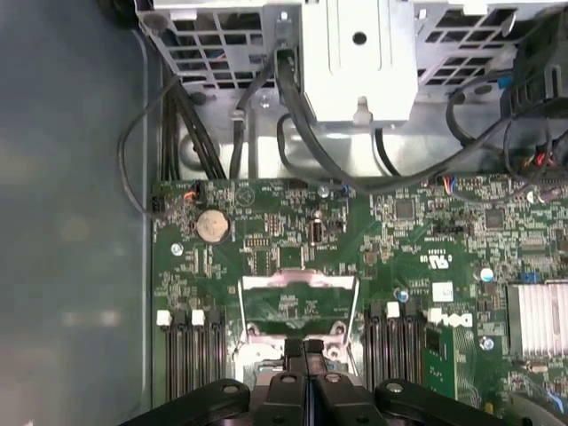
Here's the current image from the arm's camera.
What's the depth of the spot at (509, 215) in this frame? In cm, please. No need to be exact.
It's about 23 cm away.
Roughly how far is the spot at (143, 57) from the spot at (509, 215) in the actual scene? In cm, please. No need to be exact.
About 26 cm apart.
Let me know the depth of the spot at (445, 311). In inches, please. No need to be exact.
It's about 9 in away.
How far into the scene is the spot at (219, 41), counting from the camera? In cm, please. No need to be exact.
About 18 cm from the camera.
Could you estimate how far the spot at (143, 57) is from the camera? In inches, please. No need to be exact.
Estimated at 9 in.
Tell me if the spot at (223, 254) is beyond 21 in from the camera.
No.
